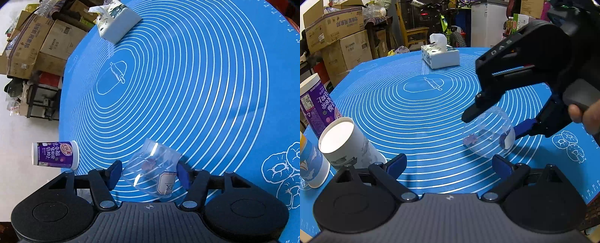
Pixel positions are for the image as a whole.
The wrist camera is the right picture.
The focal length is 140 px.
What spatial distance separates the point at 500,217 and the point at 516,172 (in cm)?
4.3

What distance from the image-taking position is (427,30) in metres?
1.633

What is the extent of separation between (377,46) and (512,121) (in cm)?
154.3

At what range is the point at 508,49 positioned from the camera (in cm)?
8.8

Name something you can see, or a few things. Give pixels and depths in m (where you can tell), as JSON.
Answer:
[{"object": "brown cardboard boxes", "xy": [337, 33]}, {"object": "blue ringed silicone mat", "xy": [416, 112], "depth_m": 0.242}]

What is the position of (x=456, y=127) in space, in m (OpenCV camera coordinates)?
(0.009, 0.008, 0.212)

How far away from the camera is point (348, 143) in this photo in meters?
0.100

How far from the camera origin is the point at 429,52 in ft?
1.185

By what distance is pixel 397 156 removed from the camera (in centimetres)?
12.7

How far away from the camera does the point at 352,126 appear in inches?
4.41

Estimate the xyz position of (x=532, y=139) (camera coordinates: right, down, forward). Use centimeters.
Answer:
(12.5, 2.8, 18.8)

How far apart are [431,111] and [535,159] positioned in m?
0.183

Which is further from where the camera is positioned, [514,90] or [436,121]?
[514,90]

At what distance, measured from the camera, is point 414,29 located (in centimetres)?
163.4

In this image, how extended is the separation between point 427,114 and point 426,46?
282mm

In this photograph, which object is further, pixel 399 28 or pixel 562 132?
pixel 399 28

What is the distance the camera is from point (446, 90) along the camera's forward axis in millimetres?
292

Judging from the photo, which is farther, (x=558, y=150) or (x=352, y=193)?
(x=558, y=150)
